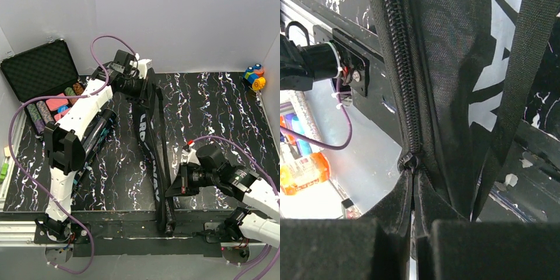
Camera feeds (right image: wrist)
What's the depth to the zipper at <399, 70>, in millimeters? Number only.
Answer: 106
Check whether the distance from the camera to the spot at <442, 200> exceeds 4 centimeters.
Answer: yes
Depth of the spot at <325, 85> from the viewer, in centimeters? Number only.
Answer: 58.5
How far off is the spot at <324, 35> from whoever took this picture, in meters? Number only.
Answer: 0.478
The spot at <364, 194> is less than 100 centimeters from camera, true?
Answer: yes
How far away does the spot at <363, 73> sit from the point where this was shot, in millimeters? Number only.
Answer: 416
